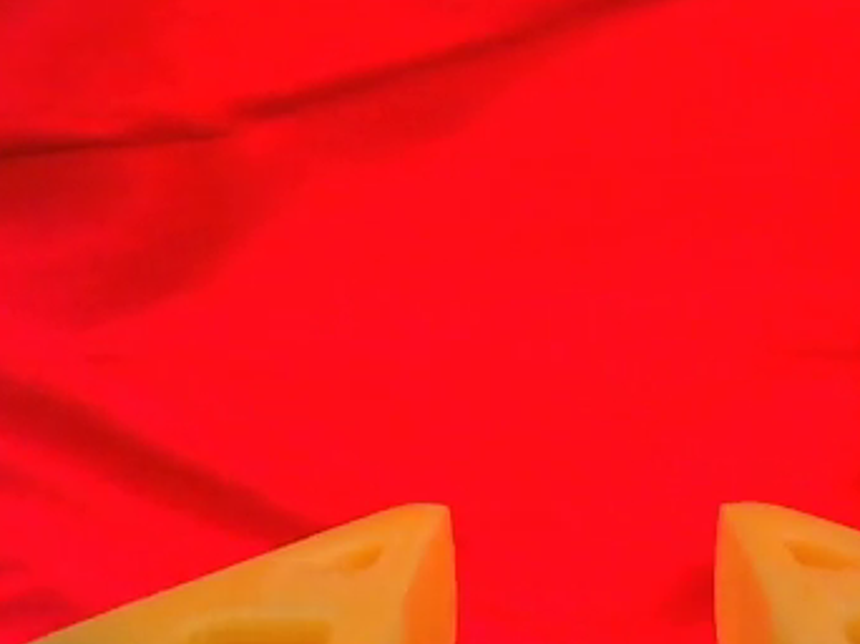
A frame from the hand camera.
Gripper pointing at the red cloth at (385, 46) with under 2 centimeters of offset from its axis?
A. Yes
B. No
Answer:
B.
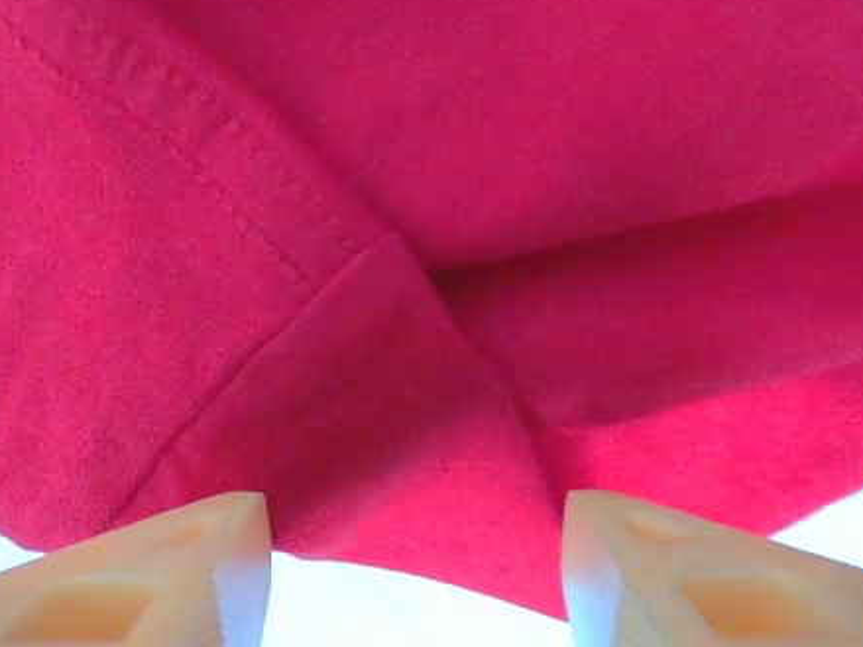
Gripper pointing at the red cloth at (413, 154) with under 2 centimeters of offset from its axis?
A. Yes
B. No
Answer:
B.
